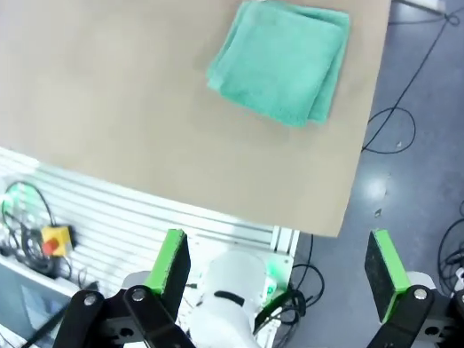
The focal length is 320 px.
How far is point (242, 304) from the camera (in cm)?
53.8
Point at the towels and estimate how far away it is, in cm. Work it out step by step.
Location: (282, 59)
Endpoints: (224, 41), (338, 76)
Size in pixels = sqrt((338 - 224)^2 + (76 - 41)^2) = 119 px
Physical size ≈ 19.2 cm
Distance from the camera = focal length * physical size / size in pixels = 320 * 19.2 / 119 = 51.6 cm
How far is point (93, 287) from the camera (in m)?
0.694
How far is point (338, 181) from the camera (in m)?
0.558
